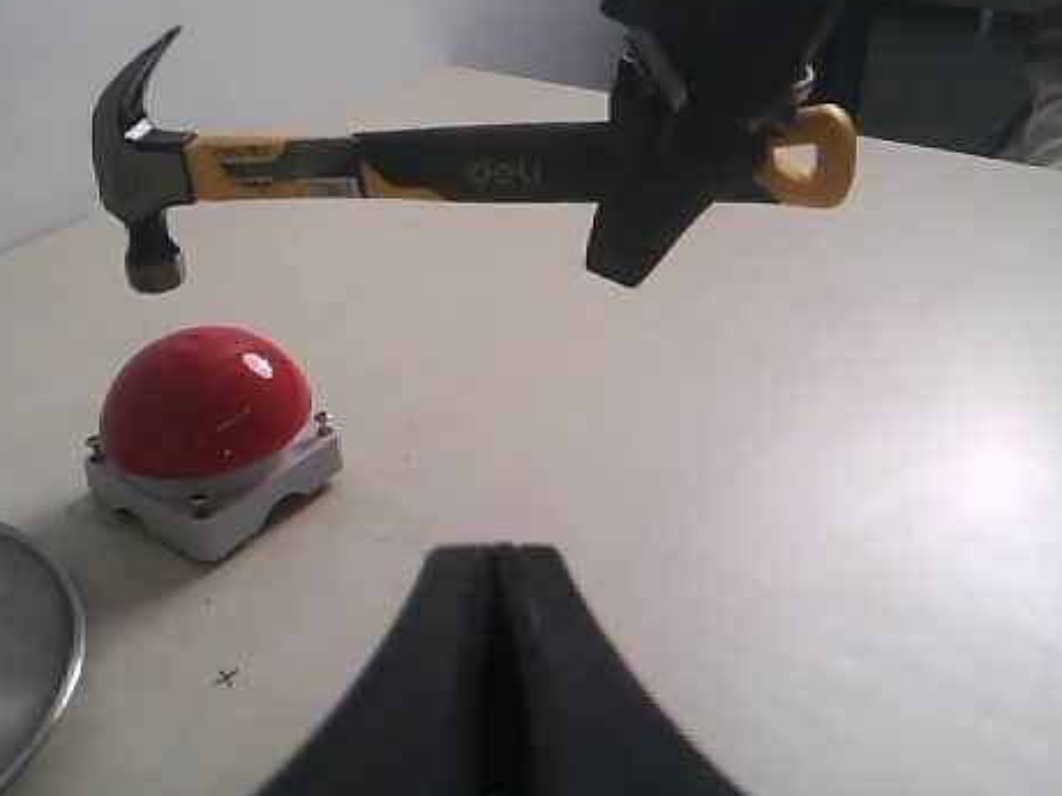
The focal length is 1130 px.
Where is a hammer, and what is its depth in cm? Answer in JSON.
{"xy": [153, 169], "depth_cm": 41.5}
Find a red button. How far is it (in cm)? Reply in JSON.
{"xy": [208, 400], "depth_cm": 48.1}
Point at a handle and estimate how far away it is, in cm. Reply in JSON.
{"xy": [825, 128], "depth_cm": 37.1}
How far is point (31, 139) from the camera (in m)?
0.748
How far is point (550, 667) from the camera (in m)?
0.090
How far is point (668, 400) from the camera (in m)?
0.594
